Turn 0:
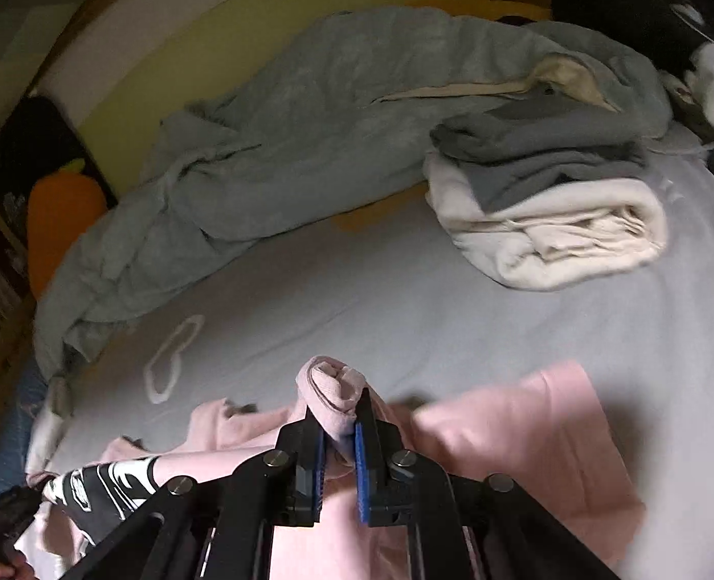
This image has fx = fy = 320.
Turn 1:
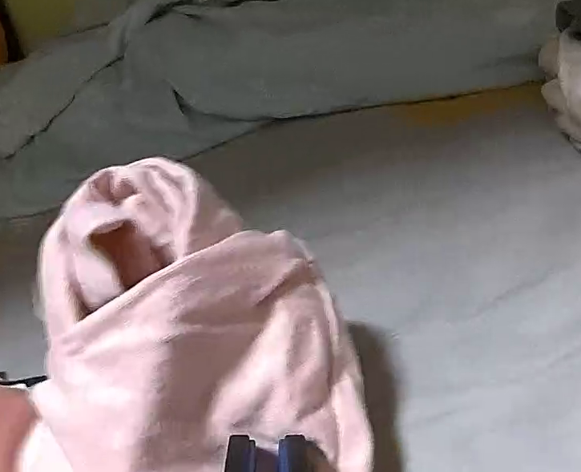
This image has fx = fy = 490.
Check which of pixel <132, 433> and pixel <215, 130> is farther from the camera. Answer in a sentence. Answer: That's pixel <215, 130>.
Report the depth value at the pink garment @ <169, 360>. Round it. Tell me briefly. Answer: Close to 4in.
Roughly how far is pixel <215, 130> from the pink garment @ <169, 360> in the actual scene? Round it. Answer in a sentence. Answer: That's roughly 16in.
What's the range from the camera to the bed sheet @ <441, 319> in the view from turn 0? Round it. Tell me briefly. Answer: 8in from the camera.
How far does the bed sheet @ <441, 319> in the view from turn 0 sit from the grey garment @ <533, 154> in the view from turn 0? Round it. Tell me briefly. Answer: About 5in apart.
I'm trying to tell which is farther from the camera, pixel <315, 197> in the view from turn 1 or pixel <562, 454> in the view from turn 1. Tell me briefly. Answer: Farther: pixel <315, 197> in the view from turn 1
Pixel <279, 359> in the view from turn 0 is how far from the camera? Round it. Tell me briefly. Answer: Around 10in.
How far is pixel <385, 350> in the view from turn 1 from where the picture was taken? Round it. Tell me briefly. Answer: Depth: 7in.
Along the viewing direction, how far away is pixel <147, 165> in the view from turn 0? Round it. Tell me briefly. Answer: Depth: 28in.
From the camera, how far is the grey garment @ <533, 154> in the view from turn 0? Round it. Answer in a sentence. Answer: The grey garment @ <533, 154> in the view from turn 0 sits about 7in away.
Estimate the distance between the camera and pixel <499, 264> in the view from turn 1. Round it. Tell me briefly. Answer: 8in, roughly.
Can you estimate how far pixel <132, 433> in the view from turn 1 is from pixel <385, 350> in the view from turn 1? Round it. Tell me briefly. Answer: Best guess: 4in.
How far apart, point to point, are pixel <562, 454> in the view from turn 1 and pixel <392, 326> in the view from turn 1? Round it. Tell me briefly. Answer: Just about 3in.
